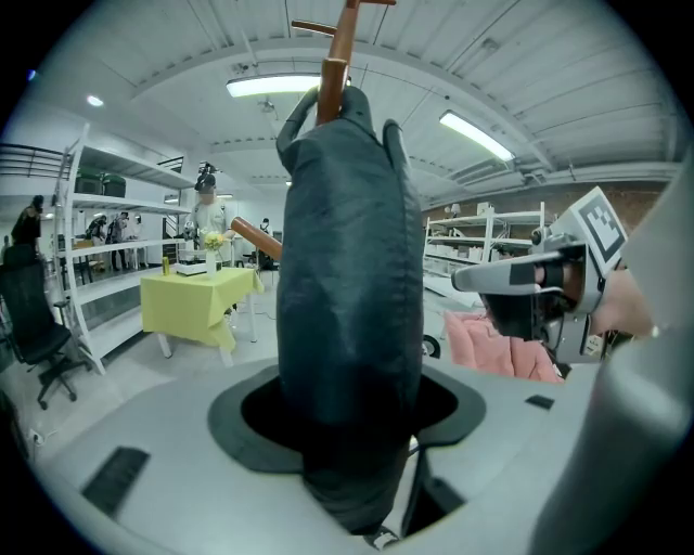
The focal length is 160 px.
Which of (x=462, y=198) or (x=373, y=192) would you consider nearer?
(x=373, y=192)

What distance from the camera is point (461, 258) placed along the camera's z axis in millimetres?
2955

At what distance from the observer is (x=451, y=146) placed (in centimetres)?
196.9

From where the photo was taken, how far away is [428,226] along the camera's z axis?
13.687 ft

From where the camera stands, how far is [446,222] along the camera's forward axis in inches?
137.40

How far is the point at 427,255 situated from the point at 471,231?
52.92 inches

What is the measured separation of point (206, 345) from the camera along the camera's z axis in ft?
4.018

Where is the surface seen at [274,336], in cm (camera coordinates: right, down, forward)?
(-77.8, 64.6, 160.5)

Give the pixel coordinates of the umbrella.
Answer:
(348, 293)

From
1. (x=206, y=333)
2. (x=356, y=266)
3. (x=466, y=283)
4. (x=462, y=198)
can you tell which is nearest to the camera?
(x=356, y=266)

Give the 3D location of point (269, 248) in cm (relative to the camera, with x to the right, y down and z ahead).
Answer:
(-8.2, -2.9, 16.0)

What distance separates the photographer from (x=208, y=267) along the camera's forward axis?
0.932 m

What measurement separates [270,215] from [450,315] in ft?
17.870

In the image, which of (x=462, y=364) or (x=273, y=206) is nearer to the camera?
(x=462, y=364)

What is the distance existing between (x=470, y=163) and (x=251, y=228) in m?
3.769

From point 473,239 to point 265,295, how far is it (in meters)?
4.016

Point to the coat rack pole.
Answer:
(334, 66)

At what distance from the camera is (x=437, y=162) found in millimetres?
2576

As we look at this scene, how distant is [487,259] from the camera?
2.291 meters
